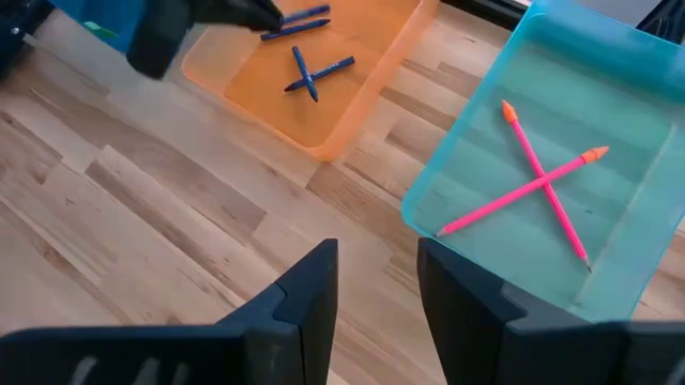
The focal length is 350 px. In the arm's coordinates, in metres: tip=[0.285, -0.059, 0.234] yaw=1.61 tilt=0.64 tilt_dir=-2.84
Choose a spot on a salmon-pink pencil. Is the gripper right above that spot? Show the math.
Salmon-pink pencil: at (593, 154)
Where the gripper would land: (406, 274)
Gap right in the picture ≈ 0.185 m
Gap up in the picture ≈ 0.114 m
Picture right, in the arm's axes = (cos(yaw), sin(yaw)) = (cos(1.61), sin(1.61)) = (-0.039, 0.999)
Picture up, in the arm's axes = (-sin(yaw), cos(yaw)) = (-0.999, -0.039)
Move = gap right × picture right + gap up × picture up = 0.185 × (-0.039, 0.999) + 0.114 × (-0.999, -0.039) = (-0.121, 0.180) m
New position = tip + move = (0.285, -0.059) + (-0.121, 0.180) = (0.164, 0.121) m
Length of the move = √((-0.121)² + 0.180²) = 0.217 m
Lined up (within 0.02 m)? 0.217 ≥ 0.02, so no
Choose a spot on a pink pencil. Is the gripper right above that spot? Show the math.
Pink pencil: at (510, 112)
Where the gripper would land: (406, 274)
Gap right in the picture ≈ 0.111 m
Gap up in the picture ≈ 0.163 m
Picture right, in the arm's axes = (cos(yaw), sin(yaw)) = (cos(1.61), sin(1.61)) = (-0.039, 0.999)
Picture up, in the arm's axes = (-sin(yaw), cos(yaw)) = (-0.999, -0.039)
Move = gap right × picture right + gap up × picture up = 0.111 × (-0.039, 0.999) + 0.163 × (-0.999, -0.039) = (-0.167, 0.105) m
New position = tip + move = (0.285, -0.059) + (-0.167, 0.105) = (0.118, 0.046) m
Length of the move = √((-0.167)² + 0.105²) = 0.197 m
Lined up (within 0.02 m)? 0.197 ≥ 0.02, so no
